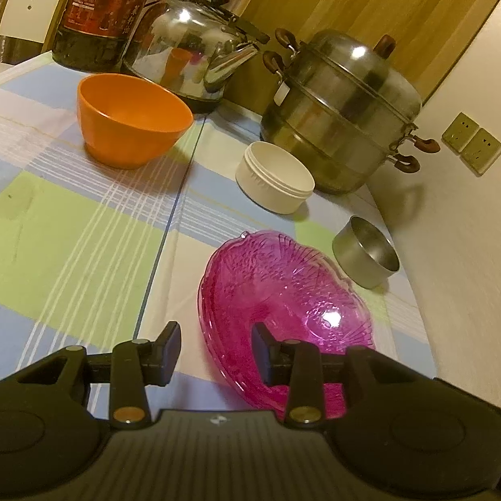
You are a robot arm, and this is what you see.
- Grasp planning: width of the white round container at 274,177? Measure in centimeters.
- about 10.8 cm
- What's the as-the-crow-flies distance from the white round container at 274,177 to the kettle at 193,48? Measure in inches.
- about 11.1 in
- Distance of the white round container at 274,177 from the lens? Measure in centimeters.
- about 38.3 cm
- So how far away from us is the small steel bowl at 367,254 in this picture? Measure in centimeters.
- about 37.9 cm
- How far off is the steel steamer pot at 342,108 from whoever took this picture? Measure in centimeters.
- about 42.4 cm
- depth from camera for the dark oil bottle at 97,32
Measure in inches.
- about 15.9 in
